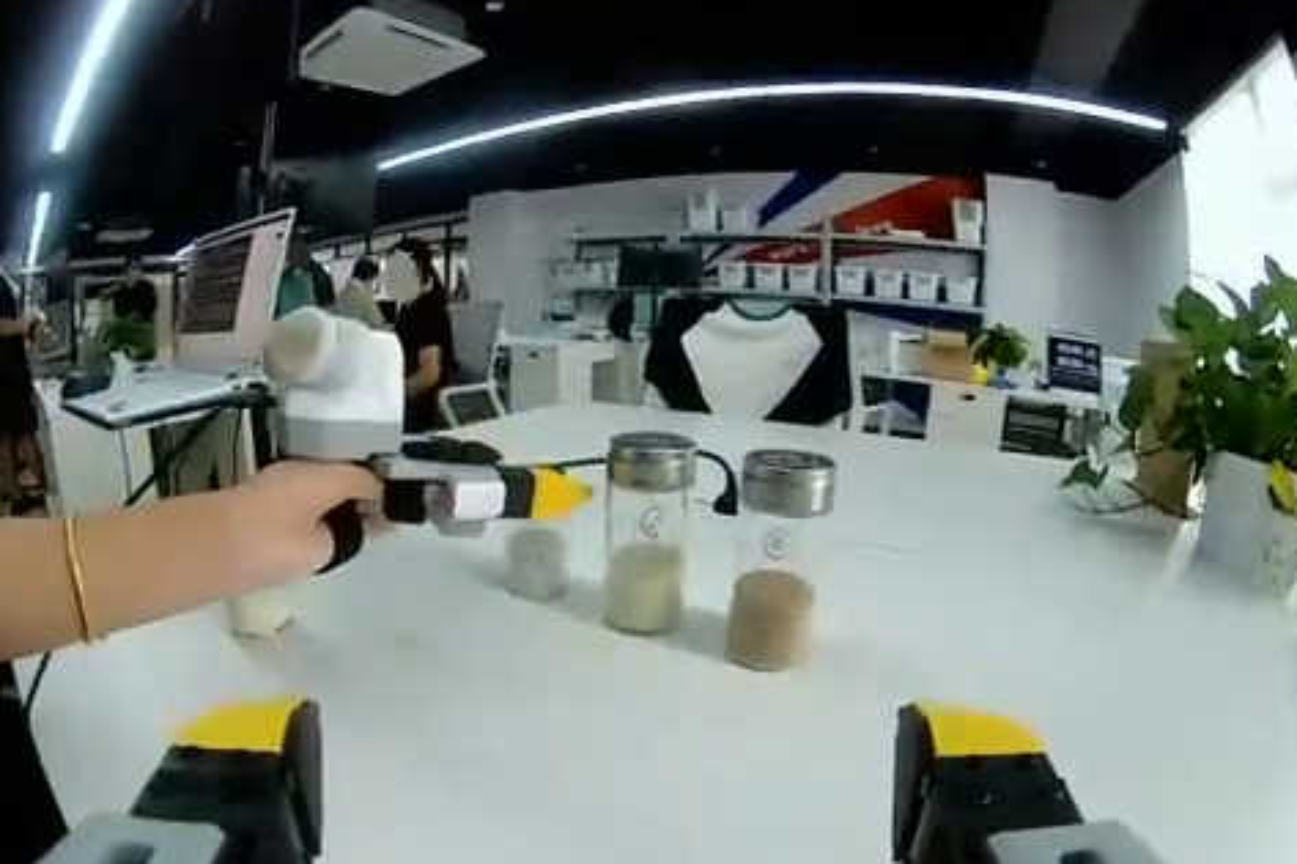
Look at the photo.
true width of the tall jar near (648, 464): 1.9 in
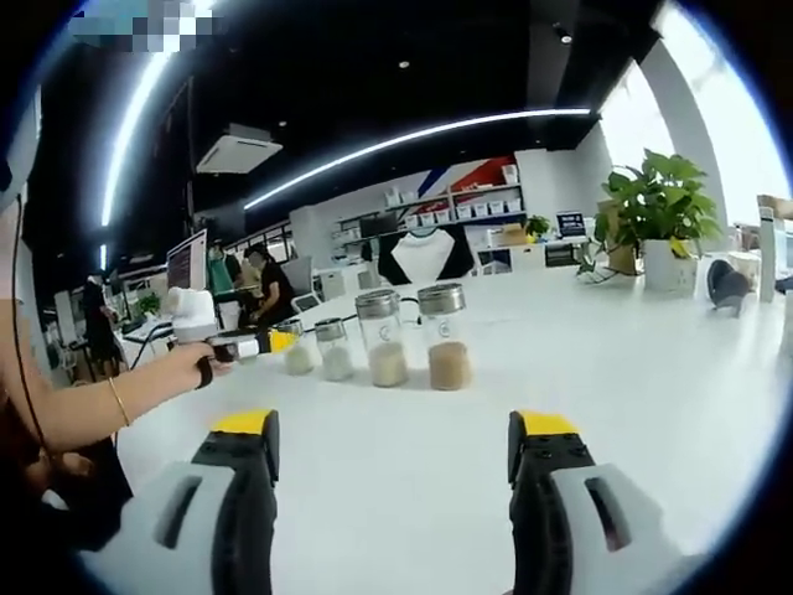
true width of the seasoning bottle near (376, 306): 1.8 in
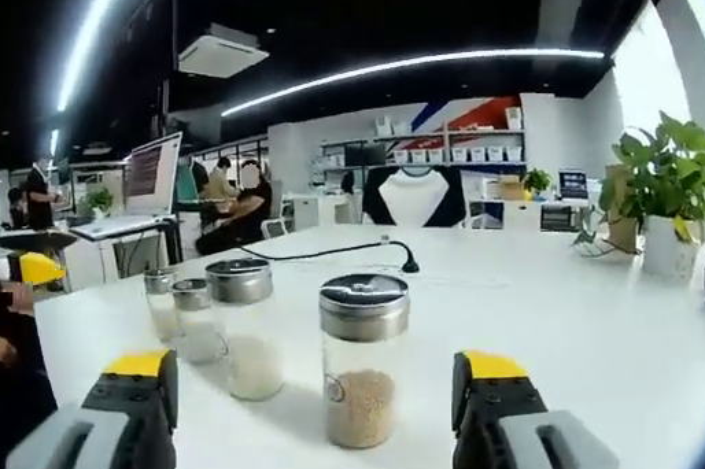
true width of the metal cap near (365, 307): 2.0 in
